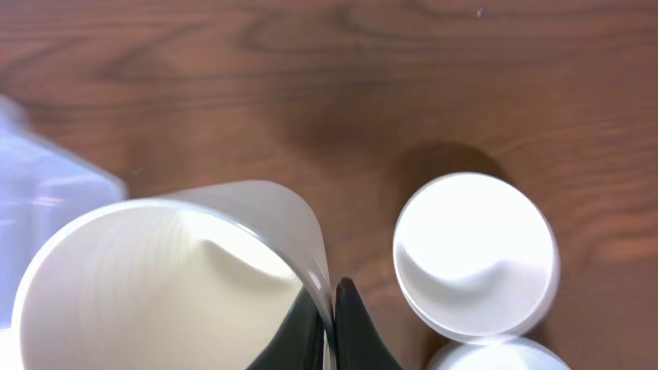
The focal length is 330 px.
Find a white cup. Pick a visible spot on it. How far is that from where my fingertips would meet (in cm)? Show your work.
Where the fingertips would meet: pixel (325, 306), depth ≈ 9.5 cm
White cup: pixel (476, 260), depth ≈ 28.6 cm
Forward = object depth − fingertip depth = 28.6 − 9.5 = 19.1 cm
Right of the fingertips ≈ 13.0 cm
Down from the fingertips ≈ 3.1 cm
Straight-line distance = √(forward² + right² + down²) = √(19.1² + 13.0² + 3.1²) = 23.3 cm
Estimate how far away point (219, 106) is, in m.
0.31
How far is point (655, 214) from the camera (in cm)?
29.3
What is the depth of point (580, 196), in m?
0.30
